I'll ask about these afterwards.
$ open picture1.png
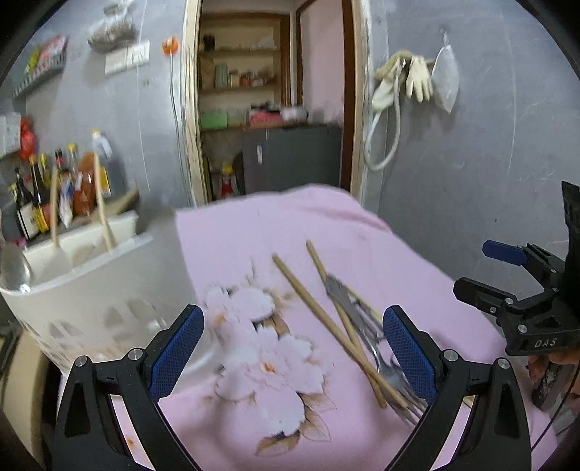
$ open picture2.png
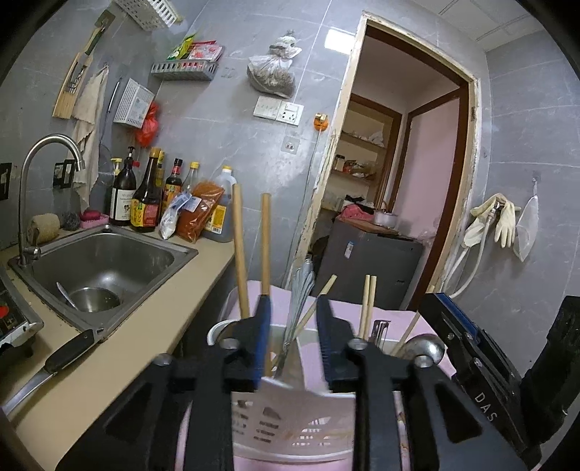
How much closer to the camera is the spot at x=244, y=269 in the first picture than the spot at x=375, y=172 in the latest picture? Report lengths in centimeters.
177.0 cm
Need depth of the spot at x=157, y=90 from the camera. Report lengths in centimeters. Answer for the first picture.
50.0 cm
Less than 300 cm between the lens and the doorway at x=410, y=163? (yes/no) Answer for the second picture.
Yes
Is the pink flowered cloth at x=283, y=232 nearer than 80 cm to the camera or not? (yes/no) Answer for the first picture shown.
Yes
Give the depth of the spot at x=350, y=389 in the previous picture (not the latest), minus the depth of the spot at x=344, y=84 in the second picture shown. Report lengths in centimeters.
-54.2 cm
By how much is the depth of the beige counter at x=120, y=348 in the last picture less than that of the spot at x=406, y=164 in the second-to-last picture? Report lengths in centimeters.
62.7 cm
